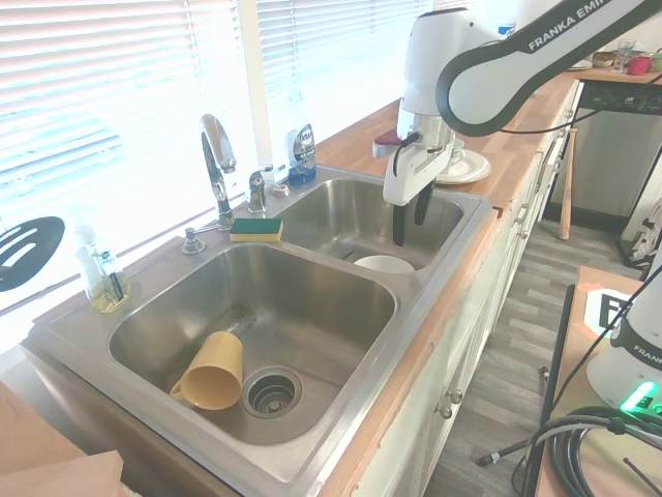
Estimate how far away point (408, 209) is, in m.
0.661
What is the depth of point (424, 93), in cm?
57.5
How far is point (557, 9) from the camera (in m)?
0.414
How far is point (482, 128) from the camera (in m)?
0.488
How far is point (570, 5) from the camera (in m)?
0.407
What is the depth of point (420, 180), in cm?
64.5
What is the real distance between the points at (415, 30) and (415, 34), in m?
0.006
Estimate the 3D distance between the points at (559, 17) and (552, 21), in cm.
0.6
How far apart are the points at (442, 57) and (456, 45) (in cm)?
2.3
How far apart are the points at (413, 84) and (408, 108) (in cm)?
3.4
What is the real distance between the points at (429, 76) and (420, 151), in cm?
10.4
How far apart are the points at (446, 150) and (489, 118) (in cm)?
23.9
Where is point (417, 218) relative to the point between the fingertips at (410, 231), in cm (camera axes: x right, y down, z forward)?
1.9, -2.4, 2.6
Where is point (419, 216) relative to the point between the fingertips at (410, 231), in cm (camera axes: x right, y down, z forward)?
2.2, -2.8, 2.1
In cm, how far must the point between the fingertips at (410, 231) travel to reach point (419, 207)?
5.0
